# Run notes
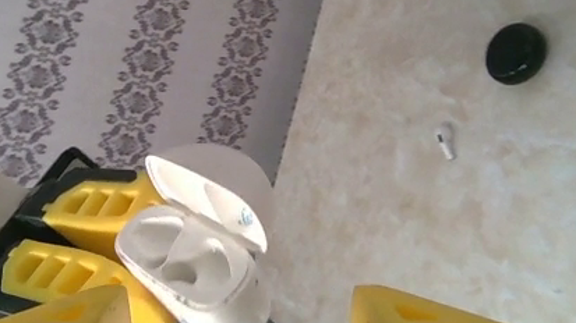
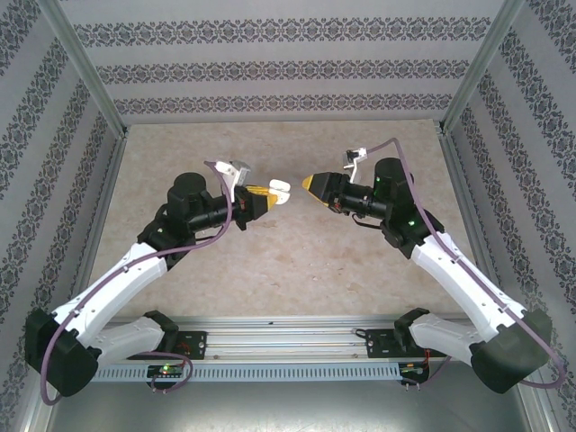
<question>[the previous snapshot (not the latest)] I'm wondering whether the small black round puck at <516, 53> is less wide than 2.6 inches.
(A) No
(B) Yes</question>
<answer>B</answer>
